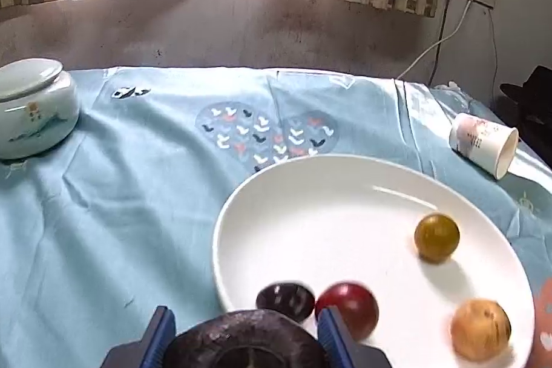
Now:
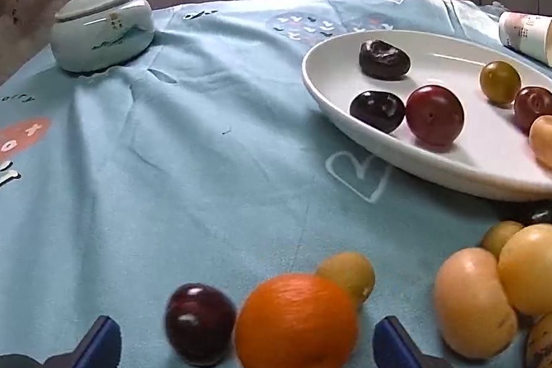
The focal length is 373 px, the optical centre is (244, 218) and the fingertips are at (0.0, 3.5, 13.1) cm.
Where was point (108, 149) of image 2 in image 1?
[15, 304]
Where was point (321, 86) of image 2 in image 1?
[229, 263]
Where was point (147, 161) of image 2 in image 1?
[52, 329]
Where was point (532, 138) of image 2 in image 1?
[454, 324]
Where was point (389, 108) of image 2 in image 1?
[297, 304]
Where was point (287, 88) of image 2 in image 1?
[201, 232]
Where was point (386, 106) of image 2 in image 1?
[294, 302]
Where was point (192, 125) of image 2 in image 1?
[98, 284]
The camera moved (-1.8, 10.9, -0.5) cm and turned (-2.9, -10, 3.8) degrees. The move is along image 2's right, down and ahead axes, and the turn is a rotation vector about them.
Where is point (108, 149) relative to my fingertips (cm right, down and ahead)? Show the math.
Match in image 1: (15, 304)
Lens distortion: too large to triangulate
Depth ≈ 25.7 cm
Right of the camera ≈ -10.0 cm
Down from the camera ≈ -5.0 cm
Offset = (right, down, depth) − fingertips = (-10.0, -5.0, 25.7) − (0.0, 3.5, 13.1) = (-10.0, -8.5, 12.6) cm
Between the fingers? no
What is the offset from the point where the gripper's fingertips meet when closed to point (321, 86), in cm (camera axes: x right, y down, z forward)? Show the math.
Match in image 1: (229, 263)
Lens distortion: small
Without the rotation = (229, 263) rotated by (2.9, 10, -3.8) degrees = (297, 243)
Shift in y = 243 − 86 = 157 px
Pixels from centre = 243 − 218 = 25 px
Depth = (focal length × move down − pixels from centre × move ahead) / shift = (373 × 10.9 − 25 × (-0.5)) / 157 = (4065.7 − (-12.5)) / 157 = 4078.2 / 157 = 26.0 cm
Right of the camera ≈ 5.6 cm
Down from the camera ≈ -9.7 cm
Offset = (right, down, depth) − fingertips = (5.6, -9.7, 26.0) − (0.0, 3.5, 13.1) = (5.6, -13.2, 12.9) cm
Between the fingers? no
